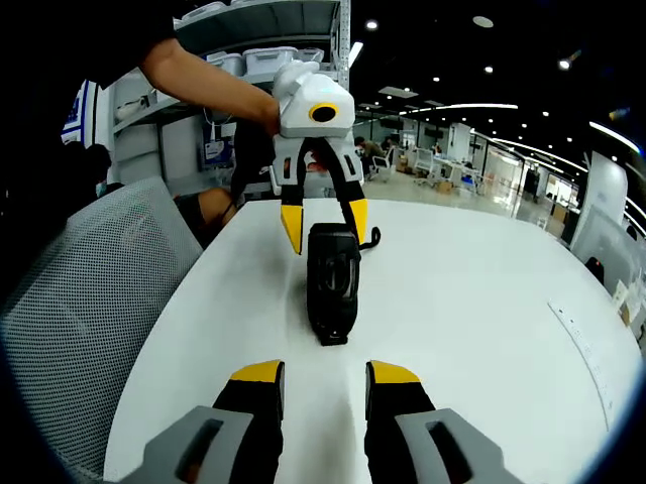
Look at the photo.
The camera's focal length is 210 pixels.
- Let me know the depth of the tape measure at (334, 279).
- Roughly 0.170 metres from the viewpoint.
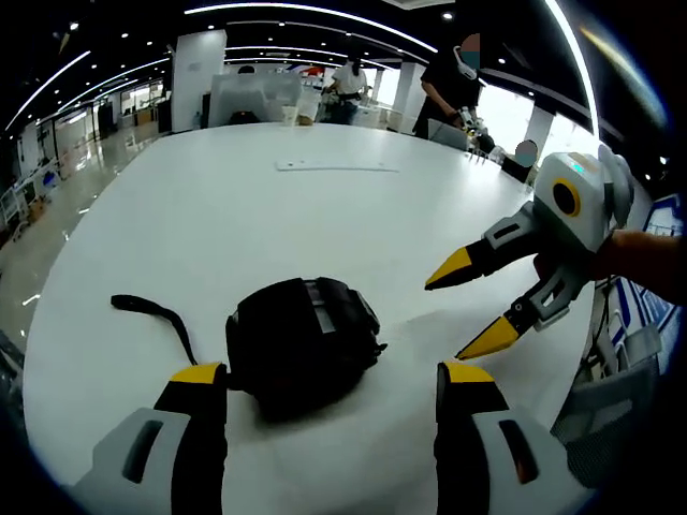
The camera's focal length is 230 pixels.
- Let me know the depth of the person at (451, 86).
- Roughly 1.045 metres from the viewpoint.
